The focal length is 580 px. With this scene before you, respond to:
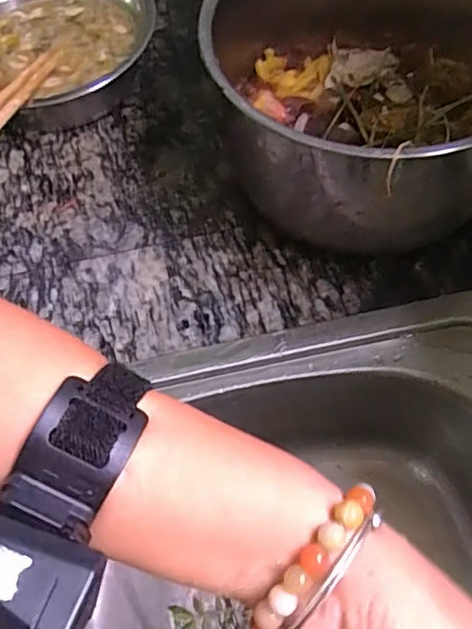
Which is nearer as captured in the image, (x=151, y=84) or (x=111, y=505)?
(x=111, y=505)

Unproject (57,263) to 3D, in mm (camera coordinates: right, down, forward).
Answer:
(-142, -41, 466)

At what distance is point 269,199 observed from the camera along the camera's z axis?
1.523 feet

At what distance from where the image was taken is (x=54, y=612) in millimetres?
185

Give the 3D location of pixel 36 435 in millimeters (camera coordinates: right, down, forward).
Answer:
(-71, 43, 207)

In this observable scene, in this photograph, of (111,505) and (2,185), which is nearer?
(111,505)

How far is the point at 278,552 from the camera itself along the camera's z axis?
209mm

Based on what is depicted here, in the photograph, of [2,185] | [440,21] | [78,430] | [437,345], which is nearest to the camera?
[78,430]

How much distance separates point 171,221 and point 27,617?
341 millimetres

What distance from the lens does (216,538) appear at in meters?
0.21

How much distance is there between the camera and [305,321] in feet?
1.39

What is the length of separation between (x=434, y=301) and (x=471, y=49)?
19.9 cm

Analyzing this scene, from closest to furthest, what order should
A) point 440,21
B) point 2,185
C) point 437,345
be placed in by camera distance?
point 437,345
point 440,21
point 2,185

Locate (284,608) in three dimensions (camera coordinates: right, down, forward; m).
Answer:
(0.017, 0.104, 0.202)

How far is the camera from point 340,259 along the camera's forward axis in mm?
441

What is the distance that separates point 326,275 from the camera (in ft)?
1.45

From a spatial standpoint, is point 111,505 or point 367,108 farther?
point 367,108

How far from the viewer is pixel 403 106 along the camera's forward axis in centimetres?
44.7

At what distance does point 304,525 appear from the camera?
20.8 centimetres

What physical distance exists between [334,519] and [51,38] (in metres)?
0.51

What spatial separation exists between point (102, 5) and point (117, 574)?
1.669ft

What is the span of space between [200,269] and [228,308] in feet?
0.13

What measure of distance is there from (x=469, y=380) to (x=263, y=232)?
0.19 metres
